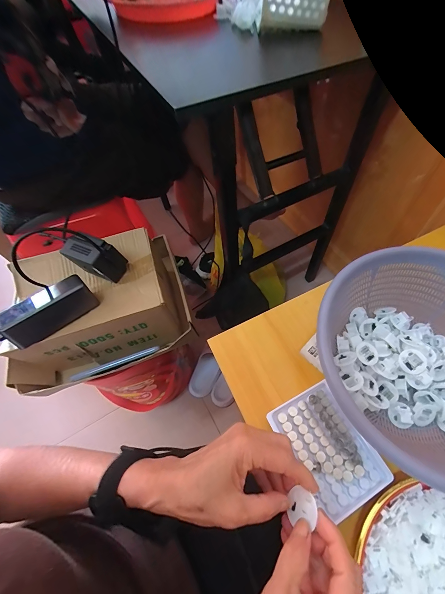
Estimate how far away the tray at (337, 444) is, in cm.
32.0
